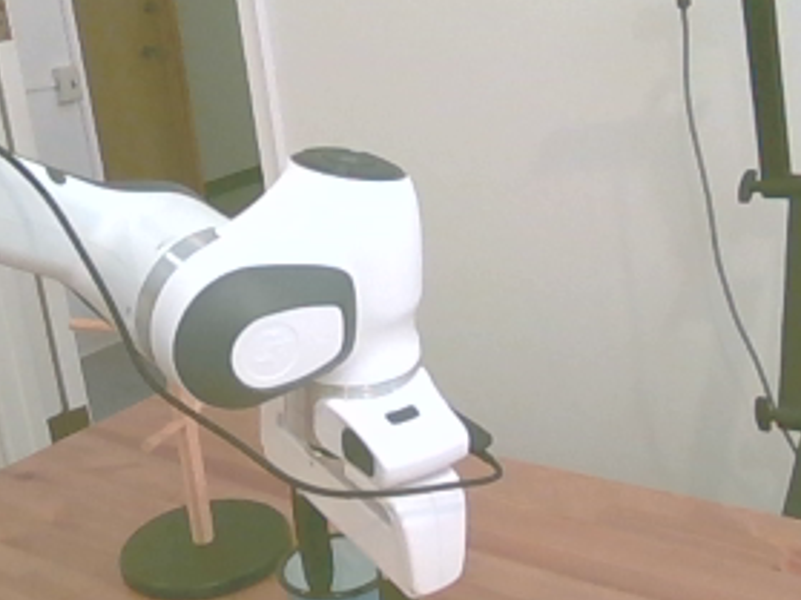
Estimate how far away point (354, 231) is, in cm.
63.4
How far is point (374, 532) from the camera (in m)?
0.704
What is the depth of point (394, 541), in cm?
68.5
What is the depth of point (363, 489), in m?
0.710
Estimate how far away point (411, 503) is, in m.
0.657
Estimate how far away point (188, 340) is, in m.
0.594
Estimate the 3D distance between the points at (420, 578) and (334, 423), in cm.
10.3
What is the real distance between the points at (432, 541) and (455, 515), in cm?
2.1
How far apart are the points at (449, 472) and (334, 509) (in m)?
0.104
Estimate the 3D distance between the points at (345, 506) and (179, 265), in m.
0.213
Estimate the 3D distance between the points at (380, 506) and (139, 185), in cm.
24.7
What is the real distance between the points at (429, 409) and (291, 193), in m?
0.158
